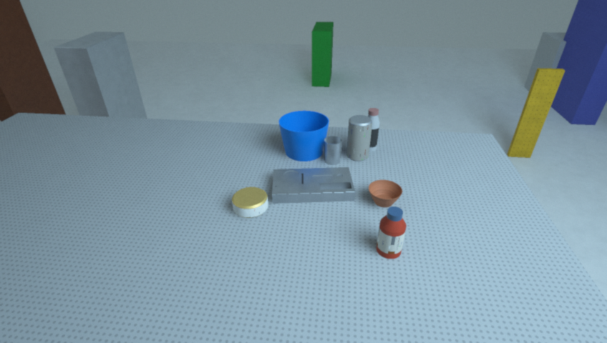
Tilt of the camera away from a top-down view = 57°
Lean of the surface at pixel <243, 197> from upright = 90°
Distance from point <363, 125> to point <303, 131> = 8.7 in
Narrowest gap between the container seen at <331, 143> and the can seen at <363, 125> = 0.9 in
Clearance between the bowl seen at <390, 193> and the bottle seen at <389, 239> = 3.8 in
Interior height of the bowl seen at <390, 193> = 1.4 in
